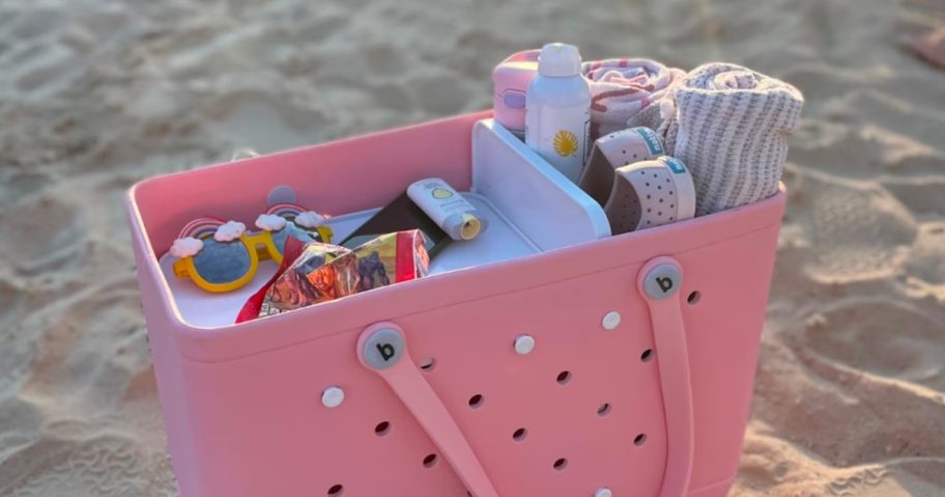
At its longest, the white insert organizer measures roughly 0.3 m.
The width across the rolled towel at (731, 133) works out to 0.1 m.
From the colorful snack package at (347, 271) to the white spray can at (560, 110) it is 0.2 m.
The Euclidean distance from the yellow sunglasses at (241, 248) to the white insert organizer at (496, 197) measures 0.2 m.
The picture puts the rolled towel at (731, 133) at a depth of 1.2 m.
